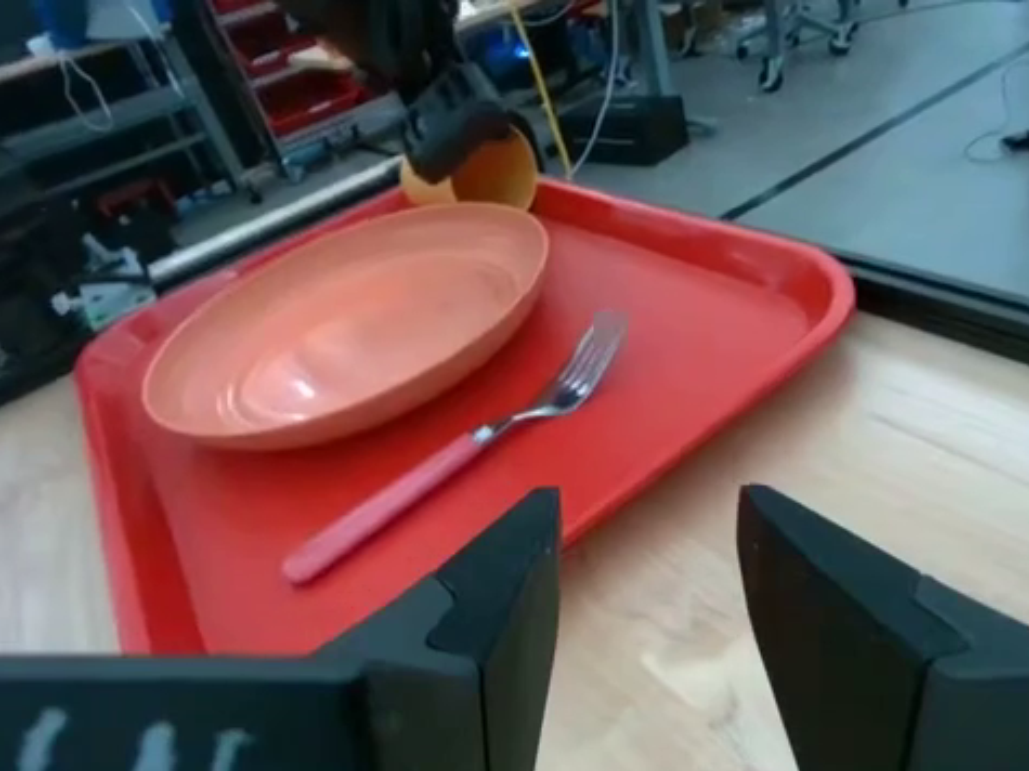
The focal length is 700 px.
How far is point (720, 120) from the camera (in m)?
3.230
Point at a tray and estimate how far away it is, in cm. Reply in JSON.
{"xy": [733, 295], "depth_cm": 38.2}
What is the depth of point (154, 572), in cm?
29.3
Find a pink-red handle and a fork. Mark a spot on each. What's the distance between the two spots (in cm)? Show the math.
Pink-red handle: at (375, 512), depth ~ 29.8 cm
Fork: at (568, 390), depth ~ 34.3 cm
Gap in the image plane ~ 9.7 cm
Depth gap = 34.3 - 29.8 = 4.5 cm
Straight-line distance = sqrt(gap in the image plane**2 + depth gap**2) = sqrt(9.7**2 + 4.5**2) = 10.7 cm
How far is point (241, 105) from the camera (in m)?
3.542
